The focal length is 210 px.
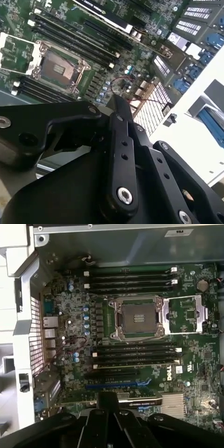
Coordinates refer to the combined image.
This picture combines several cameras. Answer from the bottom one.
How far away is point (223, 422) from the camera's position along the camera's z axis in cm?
38.7

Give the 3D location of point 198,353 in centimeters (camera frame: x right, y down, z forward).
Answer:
(15.3, 3.1, 37.7)

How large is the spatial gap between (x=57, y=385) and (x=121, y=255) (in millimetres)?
222

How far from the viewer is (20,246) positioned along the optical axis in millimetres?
199

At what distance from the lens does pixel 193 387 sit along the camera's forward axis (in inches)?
14.81

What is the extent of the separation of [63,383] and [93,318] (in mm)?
125

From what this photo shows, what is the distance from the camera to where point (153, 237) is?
0.257 metres

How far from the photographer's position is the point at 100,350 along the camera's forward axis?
0.351 m

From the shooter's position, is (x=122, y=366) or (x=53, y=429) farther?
(x=122, y=366)

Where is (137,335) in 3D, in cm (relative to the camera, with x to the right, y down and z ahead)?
(4.3, -0.2, 36.3)

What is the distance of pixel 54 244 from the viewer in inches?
9.28

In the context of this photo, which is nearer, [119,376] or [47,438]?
[47,438]

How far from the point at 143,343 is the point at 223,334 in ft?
0.509

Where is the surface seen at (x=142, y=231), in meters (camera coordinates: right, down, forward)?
(0.033, -0.116, 0.233)

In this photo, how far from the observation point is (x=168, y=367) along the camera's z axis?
37.1 cm

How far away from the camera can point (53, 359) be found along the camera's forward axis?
337 mm

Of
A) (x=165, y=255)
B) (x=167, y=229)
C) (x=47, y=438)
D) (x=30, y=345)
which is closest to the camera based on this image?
(x=47, y=438)

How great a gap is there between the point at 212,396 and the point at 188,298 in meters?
0.180

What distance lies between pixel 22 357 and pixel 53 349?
5.43 inches

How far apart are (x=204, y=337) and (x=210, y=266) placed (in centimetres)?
12.6

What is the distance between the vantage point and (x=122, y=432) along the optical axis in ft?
0.318

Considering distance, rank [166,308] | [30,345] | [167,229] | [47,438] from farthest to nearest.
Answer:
[166,308]
[167,229]
[30,345]
[47,438]

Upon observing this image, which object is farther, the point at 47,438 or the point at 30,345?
the point at 30,345
